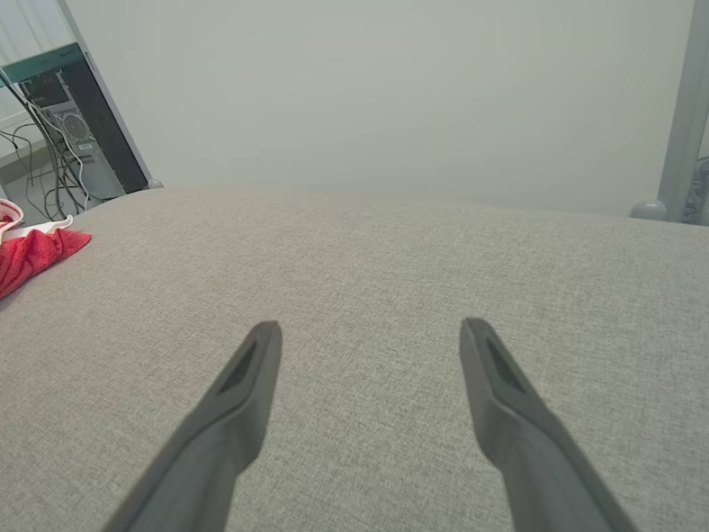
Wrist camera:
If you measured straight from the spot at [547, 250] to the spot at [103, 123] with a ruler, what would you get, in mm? About 1804 mm apart.
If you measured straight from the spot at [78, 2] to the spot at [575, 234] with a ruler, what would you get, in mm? About 958 mm apart.
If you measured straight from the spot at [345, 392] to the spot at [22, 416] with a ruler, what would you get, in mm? About 192 mm apart.
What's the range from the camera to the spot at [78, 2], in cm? It's roughly 83.2 cm from the lens.
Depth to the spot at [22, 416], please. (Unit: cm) It's roughly 25.1 cm from the lens.
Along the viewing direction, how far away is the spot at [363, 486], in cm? The camera is 17.0 cm from the spot at [363, 486].
